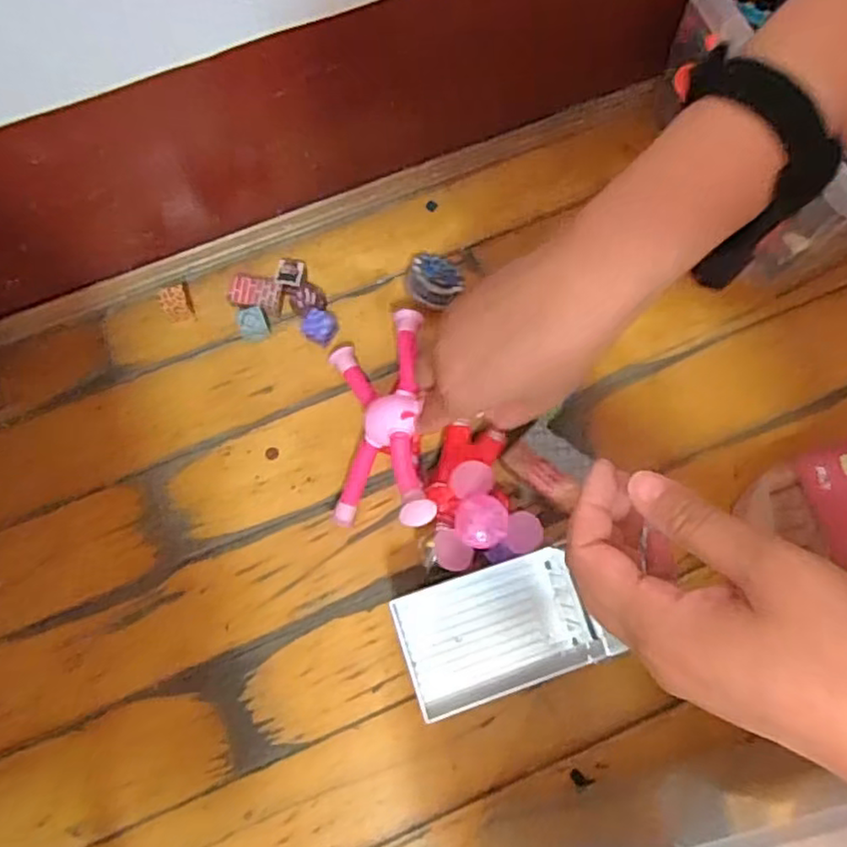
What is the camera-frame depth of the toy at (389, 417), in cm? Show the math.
Edges: (401, 308), (409, 528)
Physical size across the view ≈ 15.6 cm
Size in the image = √((409 - 401)² + (528 - 308)²) = 220 px
Focal length ≈ 680 px
Distance = focal length · physical size / size in the image = 680 · 15.6 / 220 = 48.2 cm
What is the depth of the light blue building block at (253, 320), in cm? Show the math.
Edges: (253, 305), (253, 339)
Physical size across the view ≈ 2.6 cm
Size in the image = 339 - 305 = 34 px
Distance = focal length · physical size / size in the image = 680 · 2.6 / 34 = 52.0 cm
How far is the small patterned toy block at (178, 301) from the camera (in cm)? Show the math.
Edges: (171, 285), (180, 320)
Physical size across the view ≈ 2.9 cm
Size in the image = √((180 - 171)² + (320 - 285)²) = 36 px
Distance = focal length · physical size / size in the image = 680 · 2.9 / 36 = 54.8 cm
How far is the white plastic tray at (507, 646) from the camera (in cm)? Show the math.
Edges: (421, 715), (619, 641)
Physical size across the view ≈ 13.5 cm
Size in the image = √((619 - 421)² + (715 - 641)²) = 211 px
Distance = focal length · physical size / size in the image = 680 · 13.5 / 211 = 43.5 cm
